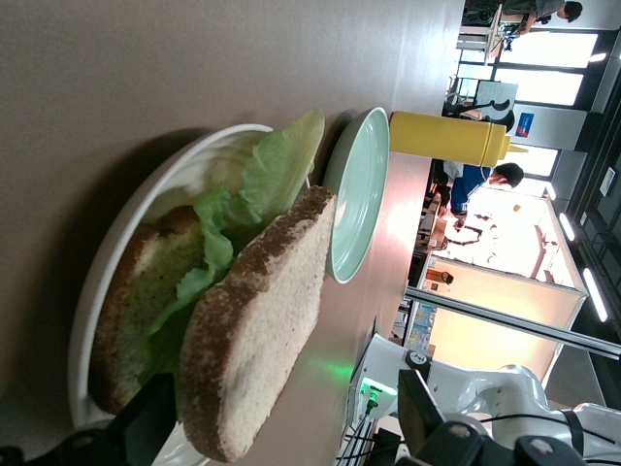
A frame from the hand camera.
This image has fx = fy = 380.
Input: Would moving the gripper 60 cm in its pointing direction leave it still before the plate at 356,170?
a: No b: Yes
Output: a
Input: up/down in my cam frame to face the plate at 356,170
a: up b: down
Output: a
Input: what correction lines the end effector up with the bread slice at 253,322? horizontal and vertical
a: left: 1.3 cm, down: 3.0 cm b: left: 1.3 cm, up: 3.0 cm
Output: b
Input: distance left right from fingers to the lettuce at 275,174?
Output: left: 1.1 cm
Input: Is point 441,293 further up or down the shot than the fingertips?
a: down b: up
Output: b
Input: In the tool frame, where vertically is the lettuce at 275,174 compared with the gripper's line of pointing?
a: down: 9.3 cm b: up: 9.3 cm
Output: b
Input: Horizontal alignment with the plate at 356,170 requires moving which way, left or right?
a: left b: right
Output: b
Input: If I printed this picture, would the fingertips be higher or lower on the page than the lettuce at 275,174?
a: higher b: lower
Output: b
